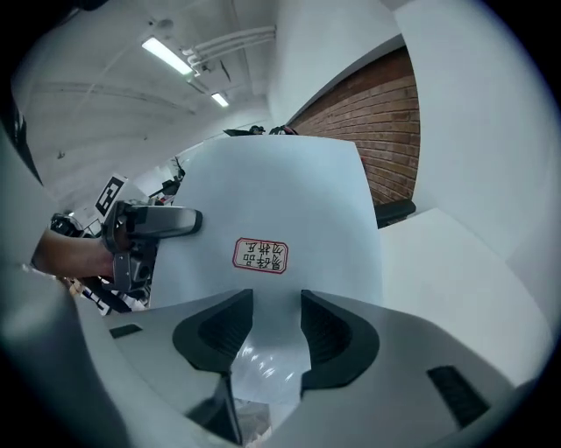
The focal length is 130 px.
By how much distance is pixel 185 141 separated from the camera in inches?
143.61

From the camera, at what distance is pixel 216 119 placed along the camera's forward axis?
12.391 ft

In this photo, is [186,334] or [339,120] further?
[339,120]

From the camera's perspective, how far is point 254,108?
404.0 centimetres

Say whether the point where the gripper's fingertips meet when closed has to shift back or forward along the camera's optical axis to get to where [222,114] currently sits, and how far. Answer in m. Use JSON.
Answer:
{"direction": "forward", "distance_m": 3.661}

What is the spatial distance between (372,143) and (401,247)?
2.896 ft

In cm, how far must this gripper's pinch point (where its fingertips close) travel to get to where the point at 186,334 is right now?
7.5

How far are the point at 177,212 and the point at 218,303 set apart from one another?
9.8 cm

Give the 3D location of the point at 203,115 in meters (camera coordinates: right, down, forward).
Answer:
(-2.620, -3.896, 3.487)

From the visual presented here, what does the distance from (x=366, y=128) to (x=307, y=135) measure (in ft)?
4.930

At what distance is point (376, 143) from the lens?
2.295 feet

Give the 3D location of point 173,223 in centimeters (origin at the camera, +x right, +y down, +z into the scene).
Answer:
(-10.4, -0.2, 11.2)

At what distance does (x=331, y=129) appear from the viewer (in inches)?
46.62

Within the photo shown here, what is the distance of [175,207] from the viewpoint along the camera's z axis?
0.113 metres

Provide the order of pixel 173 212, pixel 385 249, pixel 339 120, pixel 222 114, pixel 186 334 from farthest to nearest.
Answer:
pixel 222 114, pixel 339 120, pixel 385 249, pixel 173 212, pixel 186 334

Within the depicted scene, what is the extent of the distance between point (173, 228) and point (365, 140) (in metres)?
1.200

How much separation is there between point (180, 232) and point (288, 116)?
9.496ft

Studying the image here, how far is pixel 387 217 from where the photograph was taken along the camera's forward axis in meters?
0.393

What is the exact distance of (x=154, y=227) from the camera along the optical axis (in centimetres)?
10.7

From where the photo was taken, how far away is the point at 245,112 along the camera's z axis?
159.31 inches

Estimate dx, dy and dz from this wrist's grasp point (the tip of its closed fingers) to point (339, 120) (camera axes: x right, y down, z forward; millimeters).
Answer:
(582, -1048, 884)

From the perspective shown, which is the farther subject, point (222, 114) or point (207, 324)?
point (222, 114)

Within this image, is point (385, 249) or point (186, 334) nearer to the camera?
point (186, 334)

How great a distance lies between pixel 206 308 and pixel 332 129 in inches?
65.40

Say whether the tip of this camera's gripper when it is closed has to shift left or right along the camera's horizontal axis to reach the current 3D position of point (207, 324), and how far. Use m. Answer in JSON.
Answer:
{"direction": "left", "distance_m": 0.027}

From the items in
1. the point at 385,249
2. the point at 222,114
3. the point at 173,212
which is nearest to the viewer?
the point at 173,212

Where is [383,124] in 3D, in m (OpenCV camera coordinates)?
(0.648, -0.627, 0.573)
